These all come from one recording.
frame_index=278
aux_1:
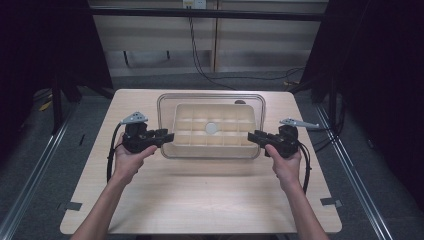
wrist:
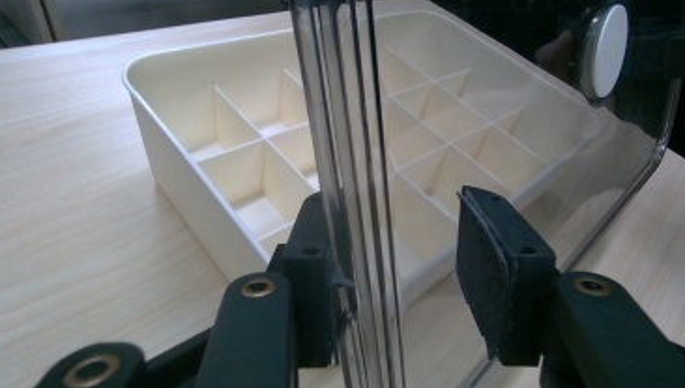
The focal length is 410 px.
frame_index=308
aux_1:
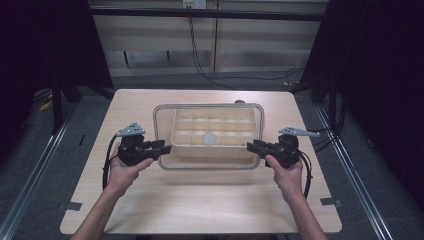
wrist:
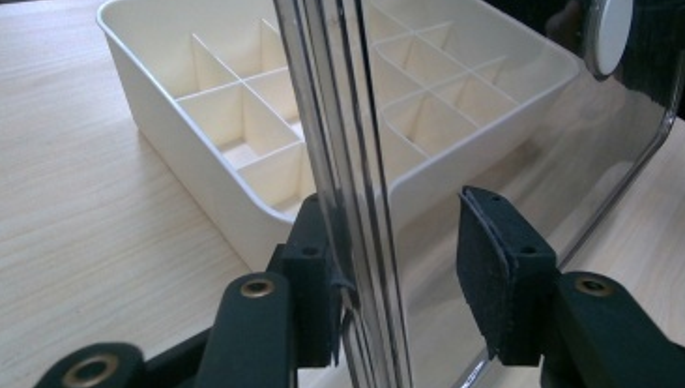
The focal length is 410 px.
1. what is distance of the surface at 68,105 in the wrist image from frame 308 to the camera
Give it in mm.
283
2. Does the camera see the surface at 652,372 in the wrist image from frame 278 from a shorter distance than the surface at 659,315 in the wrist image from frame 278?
Yes.
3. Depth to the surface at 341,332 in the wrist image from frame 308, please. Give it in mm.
85
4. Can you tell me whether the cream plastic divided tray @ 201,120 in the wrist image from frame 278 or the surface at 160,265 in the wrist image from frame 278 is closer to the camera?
surface at 160,265 in the wrist image from frame 278
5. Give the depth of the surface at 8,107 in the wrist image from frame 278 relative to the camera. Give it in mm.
292
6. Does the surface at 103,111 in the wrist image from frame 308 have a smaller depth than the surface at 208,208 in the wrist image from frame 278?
No.
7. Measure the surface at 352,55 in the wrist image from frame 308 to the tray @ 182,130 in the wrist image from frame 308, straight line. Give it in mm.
157
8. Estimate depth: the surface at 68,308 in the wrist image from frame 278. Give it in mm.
209
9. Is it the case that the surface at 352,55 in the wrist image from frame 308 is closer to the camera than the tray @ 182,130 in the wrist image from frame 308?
Yes.
